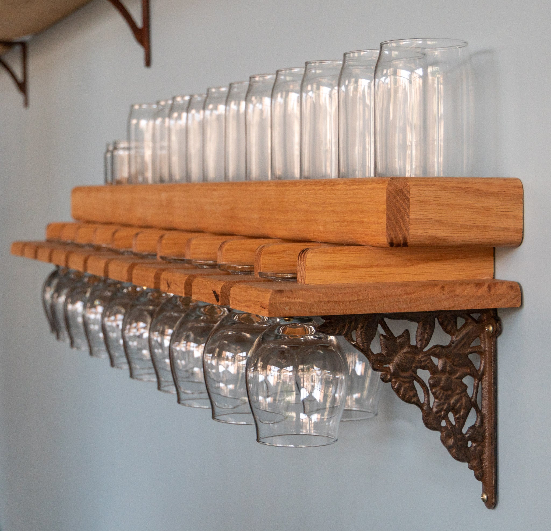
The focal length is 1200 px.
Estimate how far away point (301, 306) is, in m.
1.081
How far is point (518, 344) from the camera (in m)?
1.233
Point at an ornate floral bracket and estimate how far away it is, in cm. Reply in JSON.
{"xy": [442, 379], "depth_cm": 123.0}
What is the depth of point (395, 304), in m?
1.125
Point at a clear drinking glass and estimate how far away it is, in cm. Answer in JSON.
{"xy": [423, 108], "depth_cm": 118.7}
